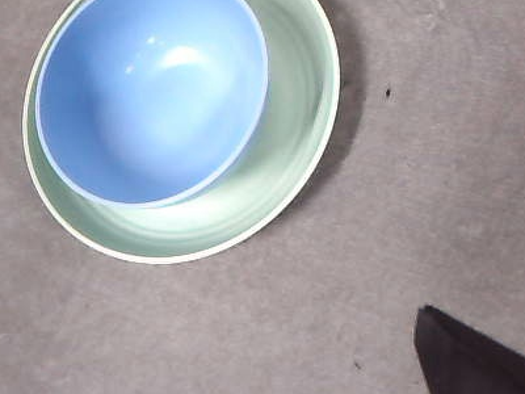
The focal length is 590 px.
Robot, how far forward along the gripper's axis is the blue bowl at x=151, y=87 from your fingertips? 10.8 inches.
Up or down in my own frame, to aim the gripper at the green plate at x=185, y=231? Down.
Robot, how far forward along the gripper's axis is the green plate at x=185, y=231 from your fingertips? 8.3 inches.
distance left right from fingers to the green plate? Left 0.3 inches.
